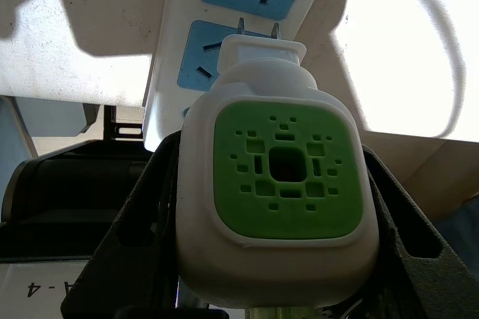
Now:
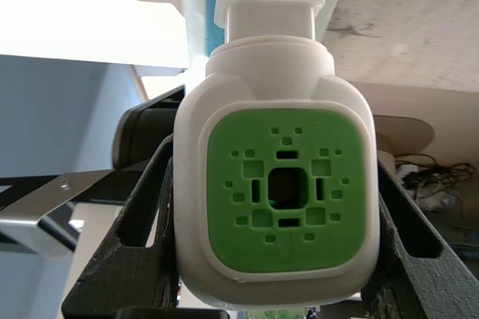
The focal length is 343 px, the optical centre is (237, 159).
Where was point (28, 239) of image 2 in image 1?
out of view
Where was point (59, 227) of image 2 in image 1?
out of view
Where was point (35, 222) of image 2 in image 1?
out of view
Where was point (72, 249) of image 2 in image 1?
out of view
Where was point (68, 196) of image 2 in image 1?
out of view
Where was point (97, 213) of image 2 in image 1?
out of view
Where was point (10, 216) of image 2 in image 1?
out of view
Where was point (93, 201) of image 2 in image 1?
out of view
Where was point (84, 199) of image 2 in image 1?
out of view
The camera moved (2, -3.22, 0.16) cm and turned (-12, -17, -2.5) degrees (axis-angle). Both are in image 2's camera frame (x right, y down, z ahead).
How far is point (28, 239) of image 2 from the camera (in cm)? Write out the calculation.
In image 1: out of view, so can't triangulate
Depth: about 39.2 cm
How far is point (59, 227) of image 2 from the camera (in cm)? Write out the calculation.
In image 1: out of view, so can't triangulate
Depth: about 38.2 cm
